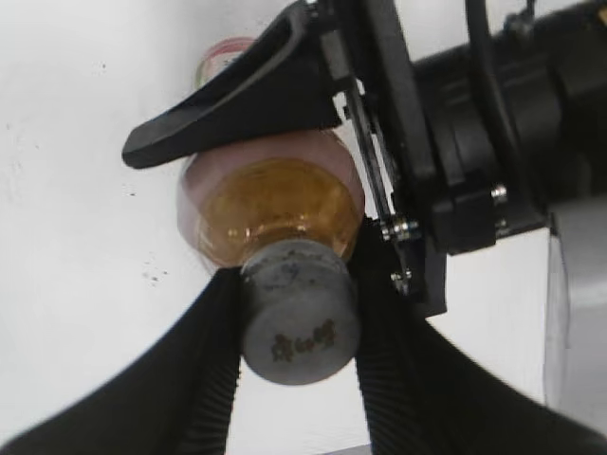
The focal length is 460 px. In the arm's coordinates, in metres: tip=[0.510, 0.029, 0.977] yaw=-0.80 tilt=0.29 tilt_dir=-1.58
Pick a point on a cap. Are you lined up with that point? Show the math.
Cap: at (302, 327)
Spot straight below the gripper: (301, 307)
Gap right in the picture: about -0.003 m
Gap up in the picture: about 0.011 m, ignoring height (the point only appears below the landing spot because of the viewpoint)
Picture right, in the arm's axes = (cos(yaw), sin(yaw)) = (cos(-0.80), sin(-0.80)) = (0.697, -0.717)
Picture up, in the arm's axes = (-sin(yaw), cos(yaw)) = (0.717, 0.697)
Move = gap right * picture right + gap up * picture up = -0.003 * (0.697, -0.717) + 0.011 * (0.717, 0.697) = (0.006, 0.010) m
Target = tip + move = (0.510, 0.029) + (0.006, 0.010) = (0.516, 0.039) m
Length of the move = sqrt(0.006^2 + 0.010^2) = 0.012 m
Lined up (within 0.02 m)? 0.012 < 0.02, so yes
